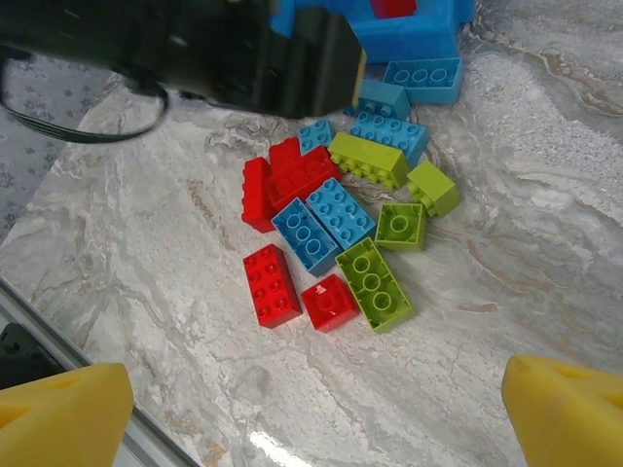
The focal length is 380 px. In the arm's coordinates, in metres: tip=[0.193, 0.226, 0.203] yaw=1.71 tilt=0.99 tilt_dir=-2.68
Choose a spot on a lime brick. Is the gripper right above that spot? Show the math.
Lime brick: at (380, 162)
Where the gripper would land: (442, 406)
Error right in the picture ≈ -0.013 m
Error up in the picture ≈ 0.173 m
Picture right, in the arm's axes = (cos(yaw), sin(yaw)) = (cos(1.71), sin(1.71)) = (-0.139, 0.990)
Picture up, in the arm's axes = (-sin(yaw), cos(yaw)) = (-0.990, -0.139)
Move = error right · picture right + error up · picture up = -0.013 · (-0.139, 0.990) + 0.173 · (-0.990, -0.139) = (-0.169, -0.037) m
New position = tip + move = (0.193, 0.226) + (-0.169, -0.037) = (0.024, 0.189) m
Distance to move = √((-0.169)² + (-0.037)²) = 0.173 m
Lined up (within 0.02 m)? 0.173 ≥ 0.02, so no
